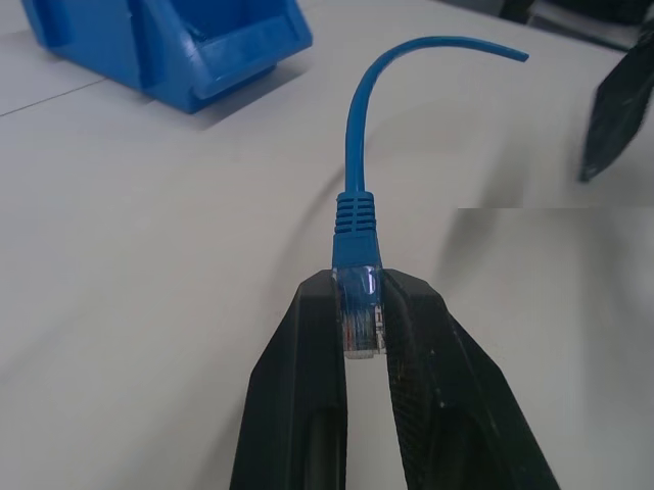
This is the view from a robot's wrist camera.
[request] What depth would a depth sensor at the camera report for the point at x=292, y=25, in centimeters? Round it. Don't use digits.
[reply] twenty-eight centimetres
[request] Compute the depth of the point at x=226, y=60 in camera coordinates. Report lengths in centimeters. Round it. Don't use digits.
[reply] twenty-four centimetres
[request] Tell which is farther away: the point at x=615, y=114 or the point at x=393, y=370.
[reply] the point at x=615, y=114
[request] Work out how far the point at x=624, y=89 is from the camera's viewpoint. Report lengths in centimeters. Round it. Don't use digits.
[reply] fifteen centimetres
